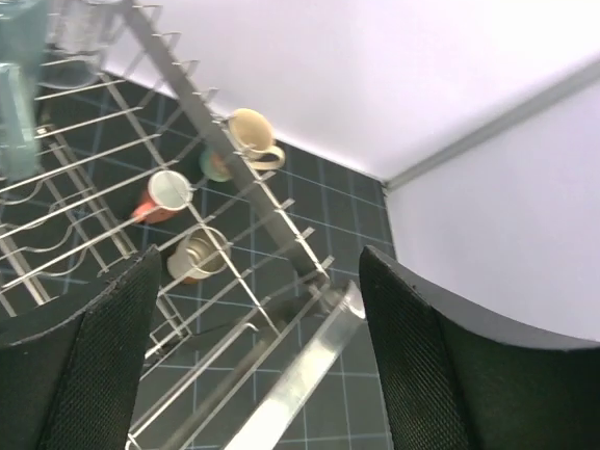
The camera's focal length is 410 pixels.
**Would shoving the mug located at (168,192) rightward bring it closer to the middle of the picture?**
yes

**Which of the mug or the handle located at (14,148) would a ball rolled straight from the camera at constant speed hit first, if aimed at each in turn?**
the handle

